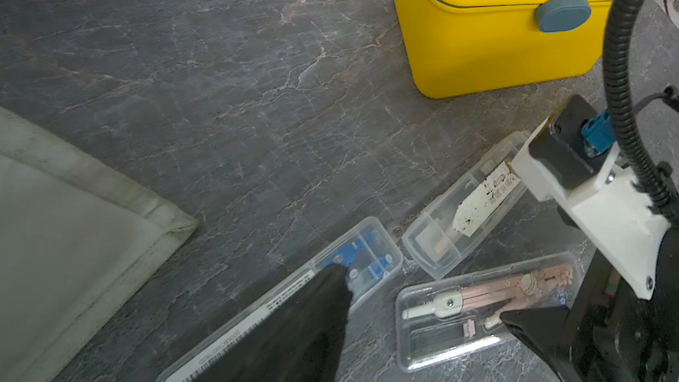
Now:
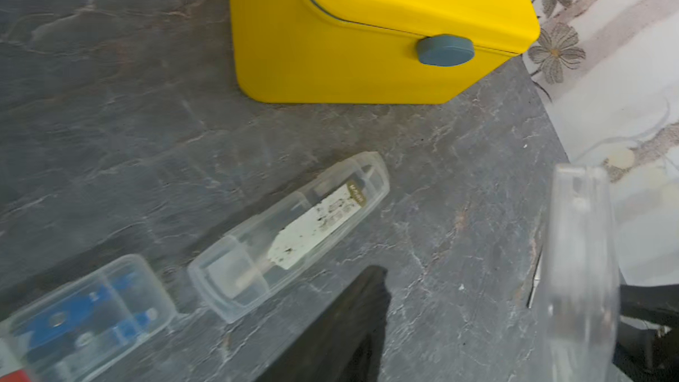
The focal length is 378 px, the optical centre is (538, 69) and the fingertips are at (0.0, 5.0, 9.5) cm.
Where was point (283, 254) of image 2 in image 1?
[465, 224]
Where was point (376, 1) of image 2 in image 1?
out of view
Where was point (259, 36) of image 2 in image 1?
[418, 44]
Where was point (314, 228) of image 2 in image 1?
[485, 201]
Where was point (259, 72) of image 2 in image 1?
[425, 73]
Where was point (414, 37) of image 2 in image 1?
[530, 8]
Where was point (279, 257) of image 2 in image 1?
[462, 227]
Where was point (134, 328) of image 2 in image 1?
[380, 268]
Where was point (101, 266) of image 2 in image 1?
[356, 224]
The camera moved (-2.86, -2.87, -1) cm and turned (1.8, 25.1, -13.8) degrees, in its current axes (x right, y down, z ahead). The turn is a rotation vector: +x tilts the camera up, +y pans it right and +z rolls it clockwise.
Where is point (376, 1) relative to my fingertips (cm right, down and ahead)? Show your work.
Same point in image 1: out of view, so can't triangulate
Depth by eye ~ 22.3 cm
Right of the camera ~ -9.6 cm
Down from the camera ~ -3.7 cm
Offset = (right, down, depth) - fingertips = (-9.6, -3.7, 22.3) - (0.0, 5.0, 9.5) = (-9.6, -8.7, 12.8) cm
Is that point where the fingertips would close? no
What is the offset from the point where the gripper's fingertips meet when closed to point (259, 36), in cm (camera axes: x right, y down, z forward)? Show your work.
Same point in image 1: (418, 44)
Lens distortion: small
With the camera's turn undone = (418, 44) rotated by (-1.8, -25.1, 13.8) degrees = (204, -9)
Shift in x = 204 - 259 = -55 px
Pixels from centre = 204 - 538 = -334 px
Depth = (focal length * move right - pixels from centre * move ahead) / shift = (378 * (-2.86) - (-334) * (-1)) / (-55) = (-1081.08 - 334) / (-55) = -1415.08 / (-55) = 25.7 cm
Right of the camera ~ -19.1 cm
Down from the camera ~ -2.1 cm
Offset = (right, down, depth) - fingertips = (-19.1, -2.1, 25.7) - (0.0, 5.0, 9.5) = (-19.1, -7.1, 16.2) cm
Is that point where the fingertips would close? no
